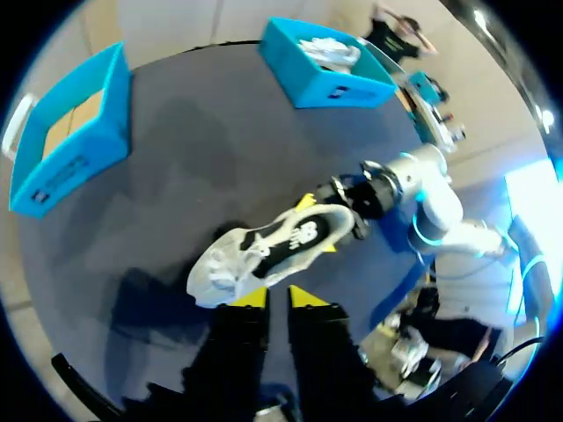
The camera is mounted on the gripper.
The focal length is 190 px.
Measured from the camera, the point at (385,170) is 321 mm away.
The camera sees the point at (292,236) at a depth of 326 mm.
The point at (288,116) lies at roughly 411 mm from the camera.
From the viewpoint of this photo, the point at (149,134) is 296 mm away.
